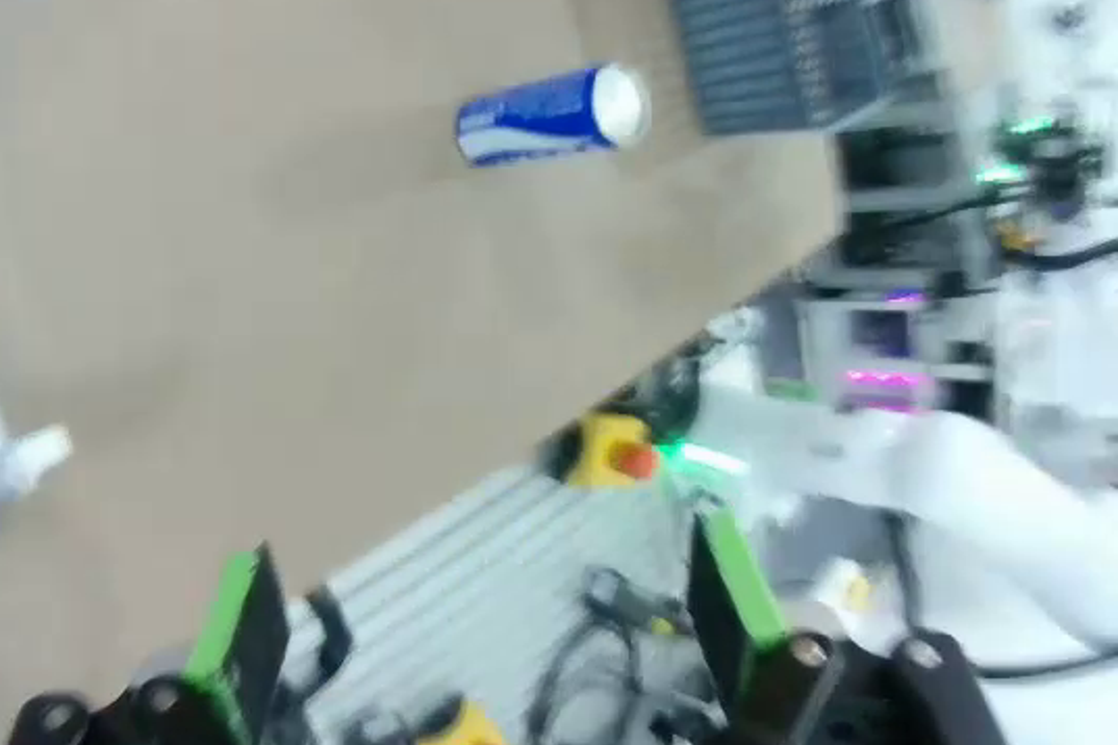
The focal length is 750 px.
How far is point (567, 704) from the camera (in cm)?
83.7
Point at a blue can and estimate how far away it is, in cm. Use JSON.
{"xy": [588, 109], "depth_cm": 41.9}
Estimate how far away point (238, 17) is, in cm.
41.2
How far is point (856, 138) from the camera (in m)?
2.57
